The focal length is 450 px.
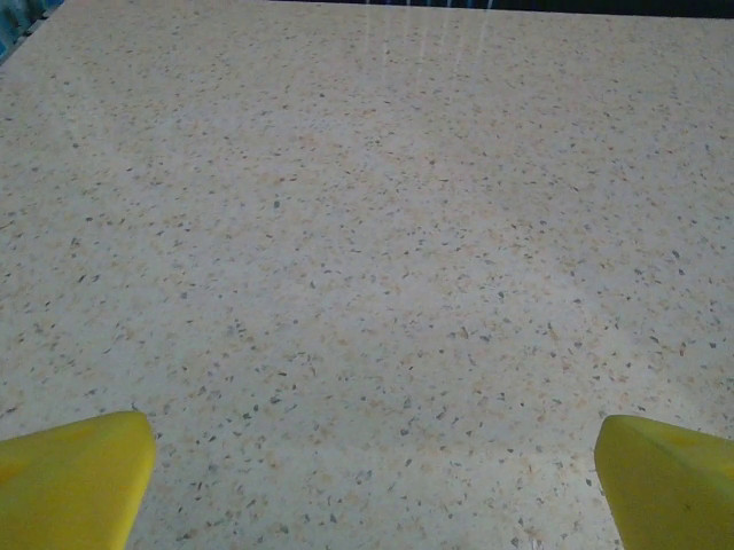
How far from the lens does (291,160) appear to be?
0.266 meters

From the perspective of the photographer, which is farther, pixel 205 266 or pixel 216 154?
pixel 216 154

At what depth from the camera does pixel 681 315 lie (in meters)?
0.208

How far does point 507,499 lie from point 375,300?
97mm

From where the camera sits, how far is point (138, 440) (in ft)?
0.289

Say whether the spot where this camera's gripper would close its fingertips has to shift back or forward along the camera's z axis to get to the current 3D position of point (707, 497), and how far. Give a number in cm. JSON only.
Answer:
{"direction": "back", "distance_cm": 2.9}

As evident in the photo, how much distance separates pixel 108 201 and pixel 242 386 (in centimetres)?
14.0

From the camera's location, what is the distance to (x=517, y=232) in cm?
23.6

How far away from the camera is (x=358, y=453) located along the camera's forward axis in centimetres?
16.9

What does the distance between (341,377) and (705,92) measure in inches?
13.18

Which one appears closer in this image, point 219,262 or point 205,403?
point 205,403

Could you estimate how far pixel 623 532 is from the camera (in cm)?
8.5

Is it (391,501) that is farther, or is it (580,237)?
(580,237)

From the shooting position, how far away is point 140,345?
19.4 cm

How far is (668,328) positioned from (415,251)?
122 mm

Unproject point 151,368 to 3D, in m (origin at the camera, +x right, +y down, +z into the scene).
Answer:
(-0.091, 0.040, 0.188)

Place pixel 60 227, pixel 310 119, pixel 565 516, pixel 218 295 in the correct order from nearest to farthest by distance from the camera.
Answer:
pixel 565 516 < pixel 218 295 < pixel 60 227 < pixel 310 119

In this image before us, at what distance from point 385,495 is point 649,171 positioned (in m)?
0.241

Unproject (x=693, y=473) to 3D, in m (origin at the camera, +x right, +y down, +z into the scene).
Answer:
(0.050, 0.030, 0.067)

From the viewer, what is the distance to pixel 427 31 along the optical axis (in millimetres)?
361

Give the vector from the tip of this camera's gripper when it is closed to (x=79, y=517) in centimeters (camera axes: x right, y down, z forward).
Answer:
(-4.8, 0.5, -2.1)

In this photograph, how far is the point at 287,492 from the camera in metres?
0.161

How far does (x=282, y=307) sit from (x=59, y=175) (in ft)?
0.541

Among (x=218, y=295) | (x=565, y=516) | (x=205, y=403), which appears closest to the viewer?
(x=565, y=516)

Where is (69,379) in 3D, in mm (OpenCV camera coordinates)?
(-124, 44, 184)

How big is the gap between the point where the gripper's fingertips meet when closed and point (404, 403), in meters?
0.091

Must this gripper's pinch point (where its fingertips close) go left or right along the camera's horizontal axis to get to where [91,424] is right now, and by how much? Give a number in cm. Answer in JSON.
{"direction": "left", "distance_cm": 5.3}
